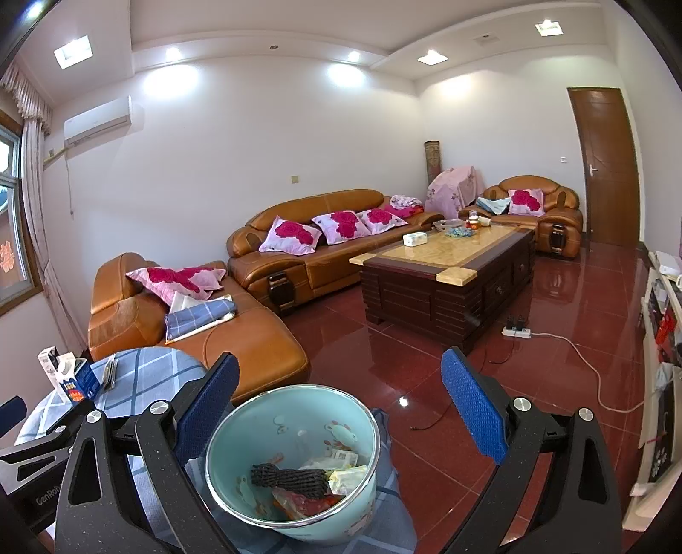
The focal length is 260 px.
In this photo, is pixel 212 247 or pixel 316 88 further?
pixel 316 88

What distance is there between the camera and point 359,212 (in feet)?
9.52

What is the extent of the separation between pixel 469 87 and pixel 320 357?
14.177 ft

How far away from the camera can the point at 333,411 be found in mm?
359

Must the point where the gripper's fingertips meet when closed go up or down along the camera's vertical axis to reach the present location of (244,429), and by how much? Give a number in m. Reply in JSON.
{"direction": "down", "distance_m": 0.183}

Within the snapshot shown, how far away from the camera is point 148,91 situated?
171.8 cm

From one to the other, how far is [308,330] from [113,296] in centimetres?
128.5

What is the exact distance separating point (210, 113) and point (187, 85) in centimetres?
50.5

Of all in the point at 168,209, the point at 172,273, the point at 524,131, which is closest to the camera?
the point at 172,273

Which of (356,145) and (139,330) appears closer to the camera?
(139,330)

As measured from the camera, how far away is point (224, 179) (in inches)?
96.66

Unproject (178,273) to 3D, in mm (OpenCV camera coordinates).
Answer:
(-1079, -44, 1557)

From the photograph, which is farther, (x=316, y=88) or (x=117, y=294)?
(x=316, y=88)

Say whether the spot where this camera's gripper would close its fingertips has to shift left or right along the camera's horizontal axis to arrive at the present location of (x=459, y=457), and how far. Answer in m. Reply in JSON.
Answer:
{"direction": "right", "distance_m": 0.417}

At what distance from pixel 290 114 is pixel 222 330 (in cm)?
278.2

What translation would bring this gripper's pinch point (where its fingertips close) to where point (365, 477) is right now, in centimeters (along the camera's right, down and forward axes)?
(2.6, 15.7, 7.6)

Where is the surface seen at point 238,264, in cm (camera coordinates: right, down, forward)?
(-84.9, -13.3, 216.1)

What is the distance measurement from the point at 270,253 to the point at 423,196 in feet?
10.24

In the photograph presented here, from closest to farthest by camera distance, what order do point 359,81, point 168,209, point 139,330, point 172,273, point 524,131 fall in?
point 139,330, point 172,273, point 168,209, point 524,131, point 359,81

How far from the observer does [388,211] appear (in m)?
2.90

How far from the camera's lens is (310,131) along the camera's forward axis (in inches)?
114.43

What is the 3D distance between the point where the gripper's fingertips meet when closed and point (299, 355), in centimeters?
86.2

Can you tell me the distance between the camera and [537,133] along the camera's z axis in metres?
2.31

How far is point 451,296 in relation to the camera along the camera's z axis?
1106 millimetres

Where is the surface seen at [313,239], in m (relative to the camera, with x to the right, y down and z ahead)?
(-0.217, -0.373, 2.402)

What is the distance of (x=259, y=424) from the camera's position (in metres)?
0.35

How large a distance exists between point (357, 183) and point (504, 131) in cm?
234.2
